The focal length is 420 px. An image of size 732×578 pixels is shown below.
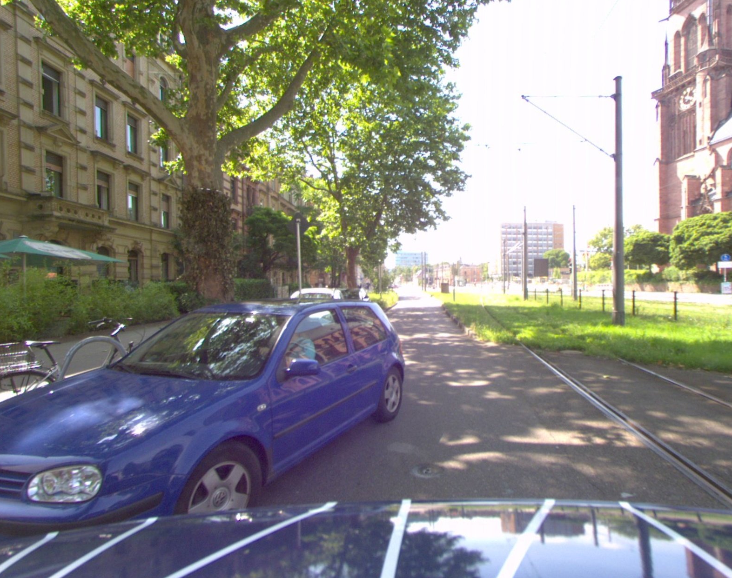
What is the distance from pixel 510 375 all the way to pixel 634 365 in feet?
7.82

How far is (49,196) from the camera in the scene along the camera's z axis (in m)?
18.5

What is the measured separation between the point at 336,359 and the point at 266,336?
0.81 meters

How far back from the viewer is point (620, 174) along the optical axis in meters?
11.7

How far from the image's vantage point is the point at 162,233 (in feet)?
89.9

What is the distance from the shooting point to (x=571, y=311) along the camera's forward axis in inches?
768

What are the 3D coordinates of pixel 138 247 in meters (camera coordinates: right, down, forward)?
(-12.73, -2.36, 25.50)

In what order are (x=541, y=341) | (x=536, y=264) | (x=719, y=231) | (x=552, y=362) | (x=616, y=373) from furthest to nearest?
(x=536, y=264) → (x=719, y=231) → (x=541, y=341) → (x=552, y=362) → (x=616, y=373)

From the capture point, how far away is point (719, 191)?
161 ft

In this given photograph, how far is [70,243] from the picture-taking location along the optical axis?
2066 centimetres

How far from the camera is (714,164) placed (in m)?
54.4

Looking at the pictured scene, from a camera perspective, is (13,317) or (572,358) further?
(13,317)

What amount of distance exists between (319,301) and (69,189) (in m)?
14.8

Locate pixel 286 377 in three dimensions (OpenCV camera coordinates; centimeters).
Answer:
(-64, 74, 361)

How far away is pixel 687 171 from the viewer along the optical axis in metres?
61.0

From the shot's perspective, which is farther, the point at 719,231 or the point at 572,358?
the point at 719,231

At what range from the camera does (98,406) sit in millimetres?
3074

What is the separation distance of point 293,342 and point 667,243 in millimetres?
58840

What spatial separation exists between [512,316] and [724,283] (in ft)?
91.7

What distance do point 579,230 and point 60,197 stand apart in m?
31.3

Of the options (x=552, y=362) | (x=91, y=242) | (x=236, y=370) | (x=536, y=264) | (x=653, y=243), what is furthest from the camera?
(x=536, y=264)

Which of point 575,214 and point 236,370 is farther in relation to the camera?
point 575,214

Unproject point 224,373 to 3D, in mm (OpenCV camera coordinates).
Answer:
(-1420, 871, 4523)
